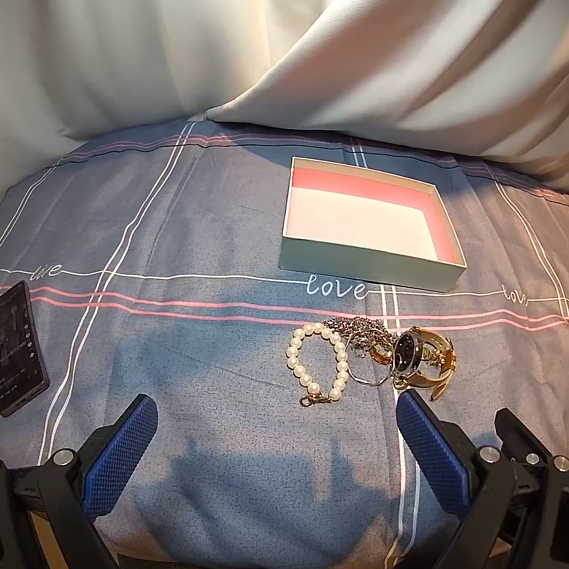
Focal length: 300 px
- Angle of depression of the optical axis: 52 deg
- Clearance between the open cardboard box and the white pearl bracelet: 5.8 cm
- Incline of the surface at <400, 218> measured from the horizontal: 4 deg
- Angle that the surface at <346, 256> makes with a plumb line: 1 deg
